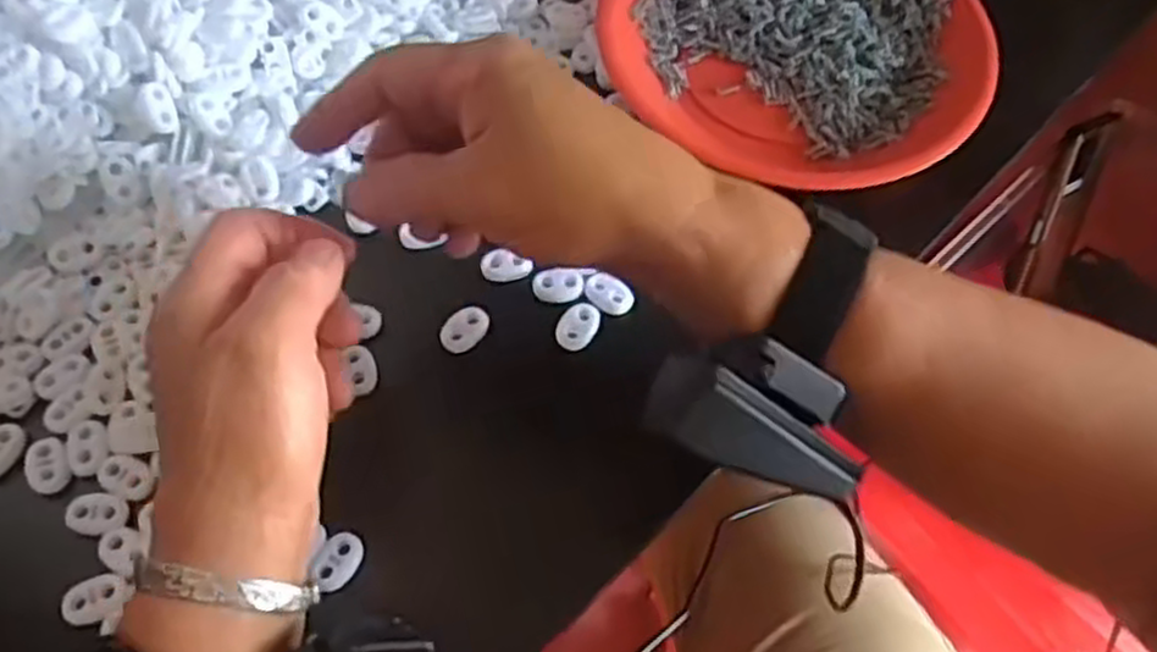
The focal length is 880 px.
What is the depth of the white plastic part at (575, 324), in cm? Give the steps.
Edges: (592, 305), (563, 348)
Physical span ≈ 2.3 cm
Apparent span = √((592 - 563)² + (348 - 305)²) = 52 px
Depth = focal length × physical span / apparent span = 880 × 2.3 / 52 = 38.9 cm
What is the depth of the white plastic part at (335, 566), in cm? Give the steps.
Edges: (354, 534), (321, 591)
Physical span ≈ 2.5 cm
Apparent span = √((354 - 321)² + (591 - 534)²) = 66 px
Depth = focal length × physical span / apparent span = 880 × 2.5 / 66 = 33.3 cm
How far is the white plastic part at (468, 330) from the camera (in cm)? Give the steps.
Edges: (444, 349), (484, 310)
Physical span ≈ 2.4 cm
Apparent span = √((484 - 444)² + (349 - 310)²) = 56 px
Depth = focal length × physical span / apparent span = 880 × 2.4 / 56 = 37.7 cm
